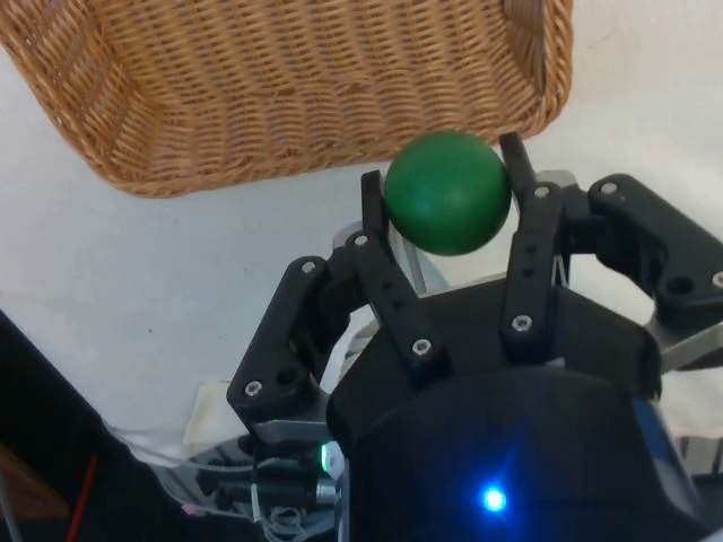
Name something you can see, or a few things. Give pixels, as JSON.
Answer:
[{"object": "green ball", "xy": [446, 193]}]

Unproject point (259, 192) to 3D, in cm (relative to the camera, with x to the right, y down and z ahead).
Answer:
(-8.0, -6.9, 52.2)

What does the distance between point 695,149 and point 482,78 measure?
170mm

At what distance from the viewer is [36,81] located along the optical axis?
38.6 centimetres

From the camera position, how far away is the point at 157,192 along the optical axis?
446 mm

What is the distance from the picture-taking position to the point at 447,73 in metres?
0.425

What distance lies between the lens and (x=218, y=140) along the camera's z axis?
44.7 cm

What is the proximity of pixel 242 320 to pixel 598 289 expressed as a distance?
0.315 m

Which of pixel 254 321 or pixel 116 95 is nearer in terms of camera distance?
pixel 116 95

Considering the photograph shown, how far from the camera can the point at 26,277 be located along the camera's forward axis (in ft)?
1.965

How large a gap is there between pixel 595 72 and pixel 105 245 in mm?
396

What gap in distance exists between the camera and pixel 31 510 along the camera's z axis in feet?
3.247

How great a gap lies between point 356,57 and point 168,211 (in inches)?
8.08

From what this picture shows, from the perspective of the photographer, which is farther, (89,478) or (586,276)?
(89,478)

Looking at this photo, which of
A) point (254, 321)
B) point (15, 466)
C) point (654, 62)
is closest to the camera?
point (654, 62)

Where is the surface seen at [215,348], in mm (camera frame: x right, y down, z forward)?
(-145, 64, 665)

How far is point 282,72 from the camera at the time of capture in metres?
0.434

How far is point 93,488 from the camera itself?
1020 mm
